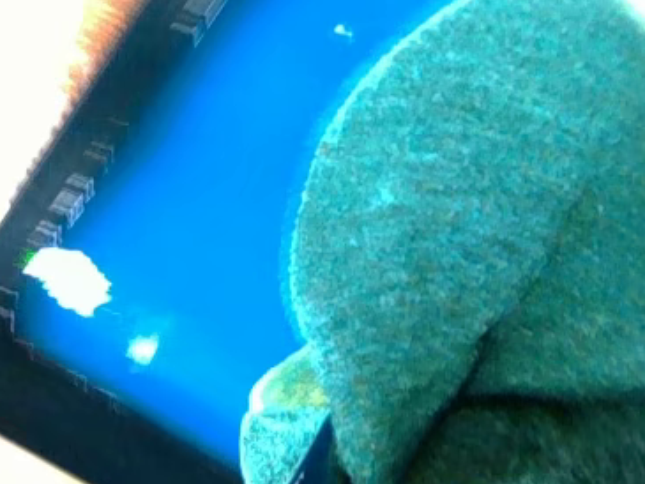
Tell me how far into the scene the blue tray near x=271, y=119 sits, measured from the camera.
Close to 20.1cm.

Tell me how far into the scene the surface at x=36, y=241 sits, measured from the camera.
Close to 21.7cm.

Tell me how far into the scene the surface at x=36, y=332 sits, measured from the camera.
Close to 22.9cm.

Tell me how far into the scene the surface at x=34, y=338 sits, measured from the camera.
Close to 22.9cm.

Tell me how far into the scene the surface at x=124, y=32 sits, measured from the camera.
Close to 19.4cm.

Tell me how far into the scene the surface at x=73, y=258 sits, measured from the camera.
Close to 22.0cm.

